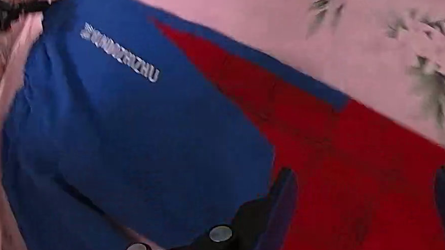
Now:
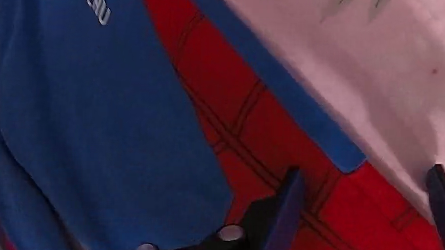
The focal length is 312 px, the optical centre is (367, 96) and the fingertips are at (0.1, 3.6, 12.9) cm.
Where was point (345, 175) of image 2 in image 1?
[342, 111]
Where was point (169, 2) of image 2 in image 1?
[207, 54]
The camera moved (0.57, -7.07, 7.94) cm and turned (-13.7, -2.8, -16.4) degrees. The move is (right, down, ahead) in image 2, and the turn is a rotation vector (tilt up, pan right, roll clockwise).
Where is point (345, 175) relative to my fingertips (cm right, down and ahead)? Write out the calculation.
Same point in image 1: (342, 111)
Lens distortion: small
Corrected for the turn = (342, 111) rotated by (13.7, 2.8, 16.4) degrees = (364, 31)
Parallax in y = 31 − 175 = -144 px
Pixels from centre = 31 − 96 = -65 px
Depth = (focal length × move down − pixels from centre × move ahead) ÷ parallax = (312 × (-7.07) − (-65) × 7.94) ÷ (-144) = (-2205.84 − (-516.1)) ÷ (-144) = -1689.74 ÷ (-144) = 11.7 cm
Right of the camera = (x − centre x) × depth ÷ focal length = (345 − 367) × 11.7 ÷ 312 = -0.8 cm
Down from the camera = (y − centre y) × depth ÷ focal length = (175 − 96) × 11.7 ÷ 312 = 3.0 cm
From the fingertips = (right, down, depth) − fingertips = (-0.8, 3.0, 11.7) − (0.1, 3.6, 12.9) = (-0.9, -0.6, -1.2) cm
Would the fingertips close on that exact spot? yes
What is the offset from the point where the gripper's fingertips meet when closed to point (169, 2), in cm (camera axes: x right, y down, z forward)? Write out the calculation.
Same point in image 1: (207, 54)
Lens distortion: too large to triangulate
Estimated depth ≈ 13.5 cm
Right of the camera ≈ -10.5 cm
Down from the camera ≈ -5.0 cm
From the fingertips = (right, down, depth) − fingertips = (-10.5, -5.0, 13.5) − (0.1, 3.6, 12.9) = (-10.6, -8.6, 0.6) cm
Would the fingertips close on that exact spot? no
